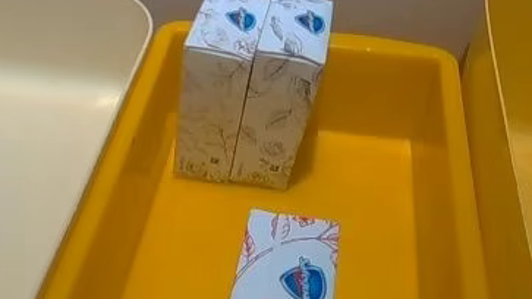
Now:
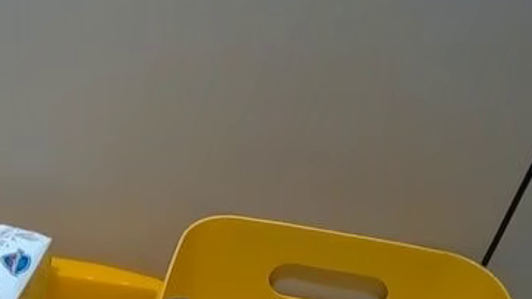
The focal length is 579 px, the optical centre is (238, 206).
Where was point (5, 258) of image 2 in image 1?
[299, 19]
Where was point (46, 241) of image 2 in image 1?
[329, 3]
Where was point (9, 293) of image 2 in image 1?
[317, 51]
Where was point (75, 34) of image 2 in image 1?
out of view
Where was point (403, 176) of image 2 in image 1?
out of view
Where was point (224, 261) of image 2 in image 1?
[512, 23]
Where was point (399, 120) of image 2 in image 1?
out of view
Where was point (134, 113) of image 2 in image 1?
out of view
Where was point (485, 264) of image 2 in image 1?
out of view
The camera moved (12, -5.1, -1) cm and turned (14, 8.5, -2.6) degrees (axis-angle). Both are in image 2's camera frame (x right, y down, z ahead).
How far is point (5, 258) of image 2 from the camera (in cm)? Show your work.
Match in image 1: (299, 19)
Lens distortion: small
With the camera's turn undone = (299, 19) rotated by (-14, -8.5, 2.6) degrees = (217, 168)
Shift in x = 217 - 5 = 212 px
Pixels from centre = 217 - 238 = -21 px
Depth = (focal length * move right - pixels from centre * move ahead) / shift = (579 * 12 - (-21) * (-1)) / 212 = (6948 - 21) / 212 = 6927 / 212 = 32.7 cm
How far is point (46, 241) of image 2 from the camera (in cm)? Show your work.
Match in image 1: (329, 3)
Lens distortion: small
With the camera's turn undone = (329, 3) rotated by (-14, -8.5, 2.6) degrees = (245, 156)
Shift in x = 245 - 46 = 199 px
Pixels from centre = 245 - 238 = 7 px
Depth = (focal length * move right - pixels from centre * move ahead) / shift = (579 * 12 - 7 * (-1)) / 199 = (6948 - (-7)) / 199 = 6955 / 199 = 34.9 cm
